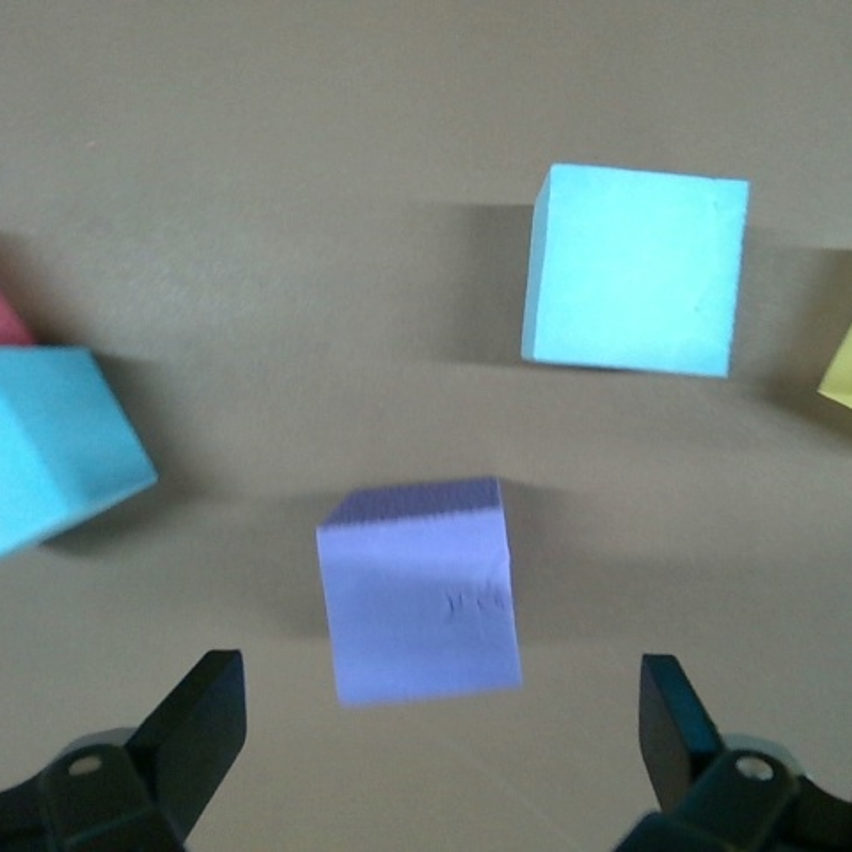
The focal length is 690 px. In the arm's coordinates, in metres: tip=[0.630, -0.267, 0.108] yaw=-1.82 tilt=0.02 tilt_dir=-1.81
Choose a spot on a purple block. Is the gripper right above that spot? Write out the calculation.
Purple block: pixel (421, 591)
Where the gripper would land: (448, 614)
Offset right in the picture ≈ -0.008 m
Offset up in the picture ≈ 0.007 m
Picture right, in the arm's axes = (cos(yaw), sin(yaw)) = (cos(-1.82), sin(-1.82)) = (-0.247, -0.969)
Picture up, in the arm's axes = (-sin(yaw), cos(yaw)) = (0.969, -0.247)
Move = offset right * picture right + offset up * picture up = -0.008 * (-0.247, -0.969) + 0.007 * (0.969, -0.247) = (0.009, 0.006) m
New position = tip + move = (0.630, -0.267) + (0.009, 0.006) = (0.639, -0.261) m
Length of the move = sqrt(0.009^2 + 0.006^2) = 0.011 m
Lined up (within 0.02 m)? 0.011 < 0.02, so yes
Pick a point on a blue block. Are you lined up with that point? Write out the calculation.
Blue block: pixel (0, 462)
Where the gripper would land: (448, 614)
Offset right in the picture ≈ -0.139 m
Offset up in the picture ≈ 0.051 m
Picture right, in the arm's axes = (cos(yaw), sin(yaw)) = (cos(-1.82), sin(-1.82)) = (-0.247, -0.969)
Picture up, in the arm's axes = (-sin(yaw), cos(yaw)) = (0.969, -0.247)
Move = offset right * picture right + offset up * picture up = -0.139 * (-0.247, -0.969) + 0.051 * (0.969, -0.247) = (0.084, 0.122) m
New position = tip + move = (0.630, -0.267) + (0.084, 0.122) = (0.714, -0.145) m
Length of the move = sqrt(0.084^2 + 0.122^2) = 0.148 m
Lined up (within 0.02 m)? 0.148 >= 0.02, so no
